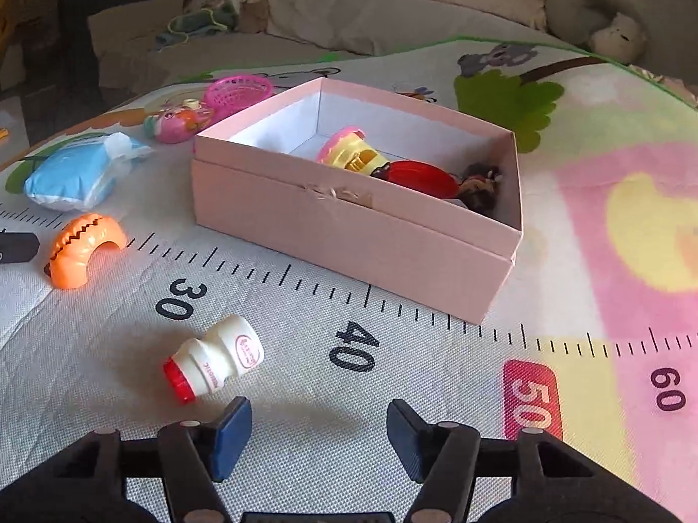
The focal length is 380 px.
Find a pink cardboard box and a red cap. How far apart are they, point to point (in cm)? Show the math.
Pink cardboard box: pixel (262, 189), depth ≈ 21.5 cm
Red cap: pixel (173, 372), depth ≈ 15.7 cm
Gap in the image plane ≈ 10.3 cm
Depth gap = 21.5 - 15.7 = 5.8 cm
Distance = √(gap in the image plane² + depth gap²) = √(10.3² + 5.8²) = 11.8 cm
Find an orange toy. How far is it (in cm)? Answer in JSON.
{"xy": [86, 232], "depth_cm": 20.4}
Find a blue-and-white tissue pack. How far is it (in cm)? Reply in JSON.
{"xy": [78, 174], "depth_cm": 23.3}
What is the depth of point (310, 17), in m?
1.220
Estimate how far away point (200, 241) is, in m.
0.247
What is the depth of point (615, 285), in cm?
21.8
